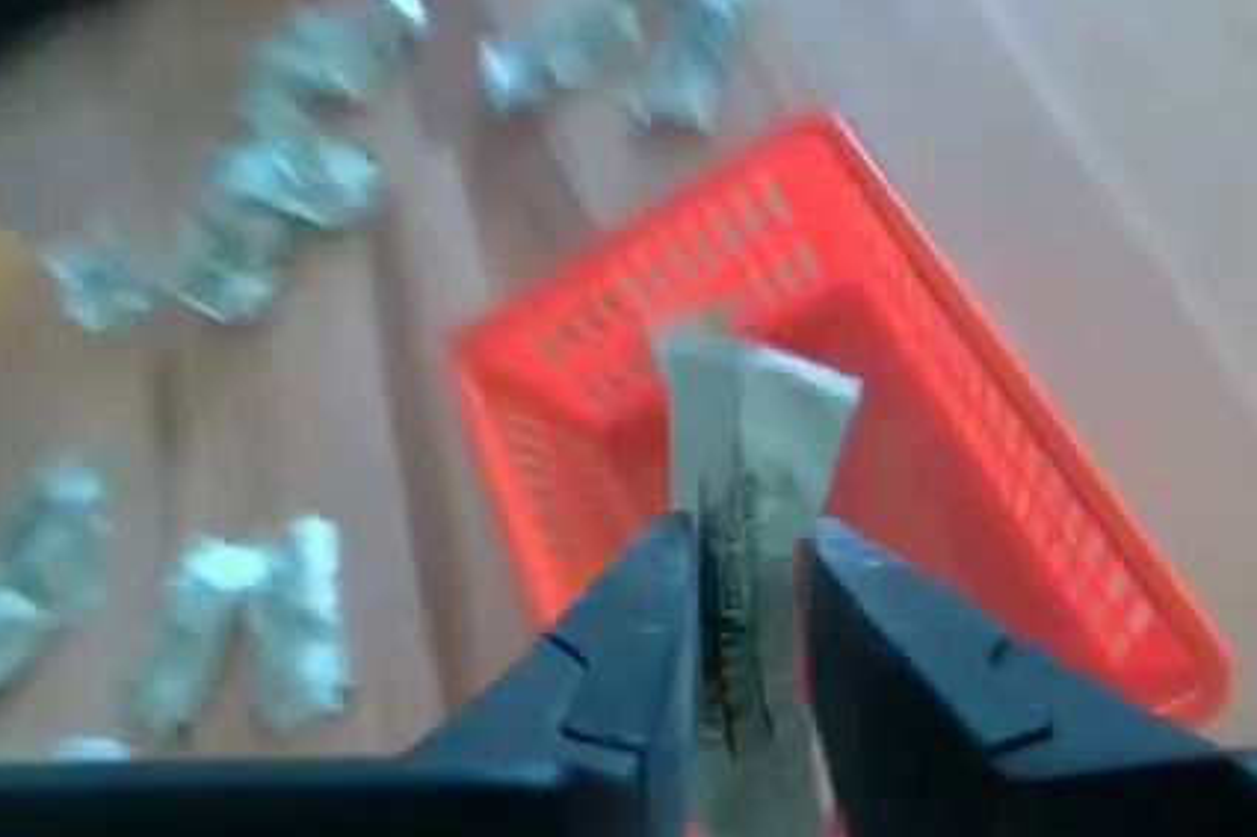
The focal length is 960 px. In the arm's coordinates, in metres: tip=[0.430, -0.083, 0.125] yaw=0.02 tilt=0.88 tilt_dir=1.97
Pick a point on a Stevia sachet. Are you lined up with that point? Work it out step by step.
Stevia sachet: at (746, 510)
Where the gripper would land if it went straight down: (758, 550)
Gap right in the picture ≈ 0.001 m
Gap up in the picture ≈ 0.003 m
Picture right, in the arm's axes = (cos(yaw), sin(yaw)) = (cos(0.02), sin(0.02)) = (1.000, 0.020)
Picture up, in the arm's axes = (-sin(yaw), cos(yaw)) = (-0.020, 1.000)
Move = gap right * picture right + gap up * picture up = 0.001 * (1.000, 0.020) + 0.003 * (-0.020, 1.000) = (0.001, 0.003) m
New position = tip + move = (0.430, -0.083) + (0.001, 0.003) = (0.431, -0.080) m
Length of the move = sqrt(0.001^2 + 0.003^2) = 0.003 m
Lined up (within 0.02 m)? 0.003 < 0.02, so yes
